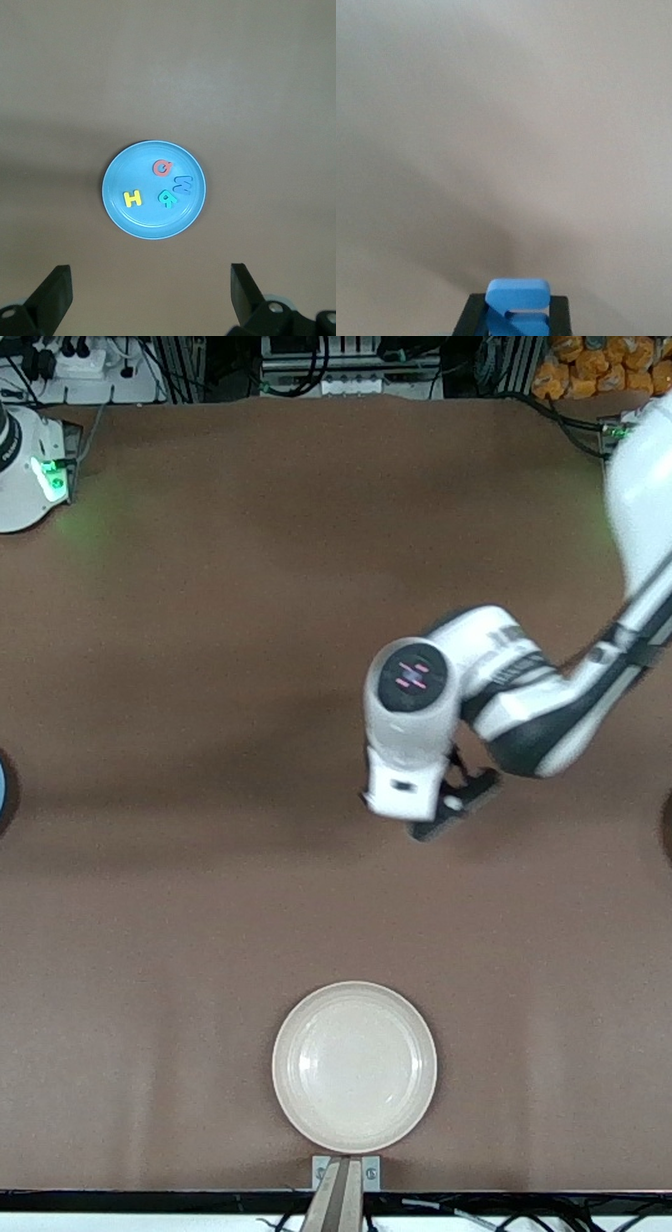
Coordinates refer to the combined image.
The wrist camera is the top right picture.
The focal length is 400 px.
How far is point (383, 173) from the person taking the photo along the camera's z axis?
0.674ft

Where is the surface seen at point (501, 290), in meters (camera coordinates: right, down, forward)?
(-0.001, 0.044, 0.145)

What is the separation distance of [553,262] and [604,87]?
8.7 cm

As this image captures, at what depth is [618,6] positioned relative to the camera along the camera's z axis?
0.178 metres

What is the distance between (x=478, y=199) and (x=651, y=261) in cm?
8.9

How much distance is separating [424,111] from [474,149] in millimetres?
30

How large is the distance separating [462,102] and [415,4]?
50 mm

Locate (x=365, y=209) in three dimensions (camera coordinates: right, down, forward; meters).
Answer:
(-0.069, 0.021, 0.209)

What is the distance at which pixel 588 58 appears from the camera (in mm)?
182

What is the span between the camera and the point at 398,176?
0.670ft

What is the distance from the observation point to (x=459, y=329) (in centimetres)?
13.4

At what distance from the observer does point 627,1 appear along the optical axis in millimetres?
177

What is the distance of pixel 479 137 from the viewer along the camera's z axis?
0.640 feet

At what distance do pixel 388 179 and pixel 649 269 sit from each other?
135 mm

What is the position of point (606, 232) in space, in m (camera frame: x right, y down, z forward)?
(0.049, 0.031, 0.190)

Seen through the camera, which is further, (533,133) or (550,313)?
(533,133)

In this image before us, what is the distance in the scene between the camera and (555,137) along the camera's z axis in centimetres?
18.9

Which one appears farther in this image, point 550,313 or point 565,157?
point 565,157

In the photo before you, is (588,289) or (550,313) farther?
(588,289)

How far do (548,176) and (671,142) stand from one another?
0.194ft

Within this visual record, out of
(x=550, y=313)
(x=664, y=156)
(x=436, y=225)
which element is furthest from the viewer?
(x=436, y=225)

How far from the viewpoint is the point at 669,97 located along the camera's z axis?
0.584ft

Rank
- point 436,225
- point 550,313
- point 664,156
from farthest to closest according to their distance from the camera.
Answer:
point 436,225, point 664,156, point 550,313
